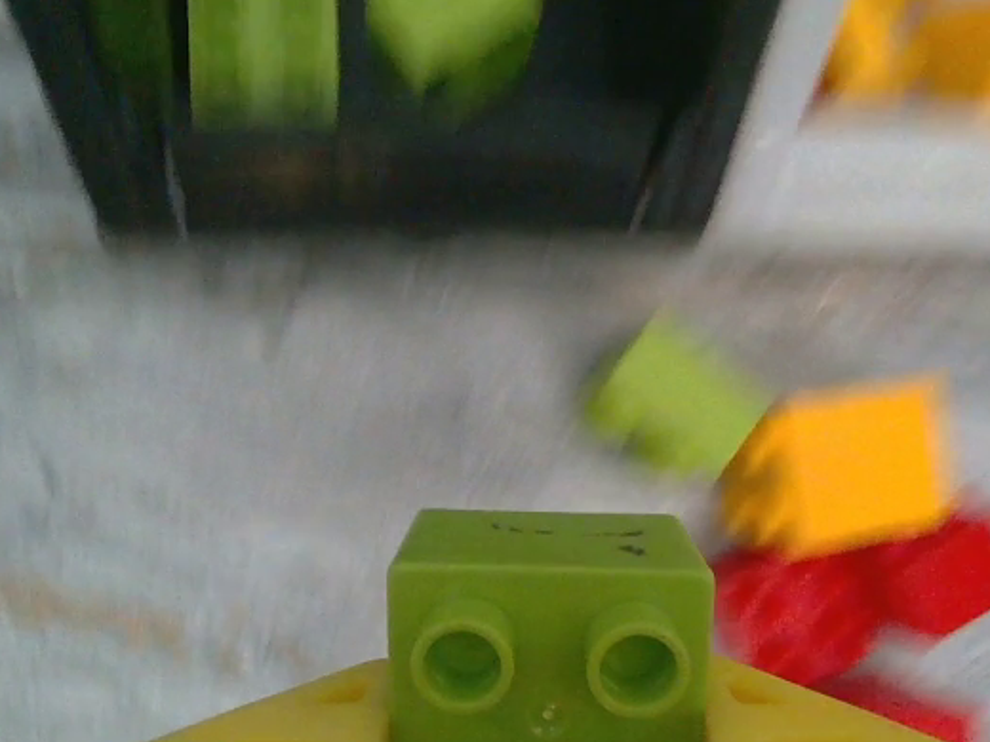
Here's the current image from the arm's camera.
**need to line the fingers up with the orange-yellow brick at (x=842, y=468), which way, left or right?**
right

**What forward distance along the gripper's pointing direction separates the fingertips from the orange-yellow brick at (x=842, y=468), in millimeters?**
75 millimeters

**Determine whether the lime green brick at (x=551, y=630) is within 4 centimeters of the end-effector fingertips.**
yes

